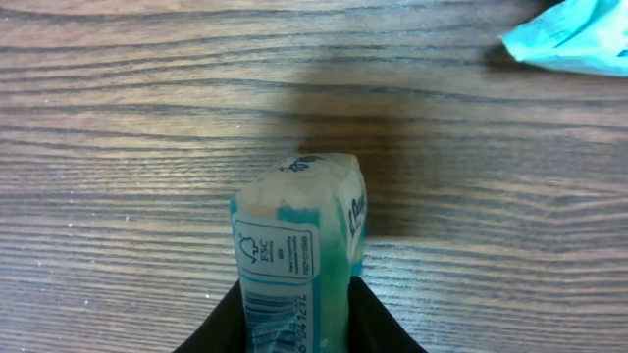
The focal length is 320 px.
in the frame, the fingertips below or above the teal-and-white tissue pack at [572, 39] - below
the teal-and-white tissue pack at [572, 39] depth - 7 cm
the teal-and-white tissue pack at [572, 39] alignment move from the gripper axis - right: 6 cm, up: 7 cm
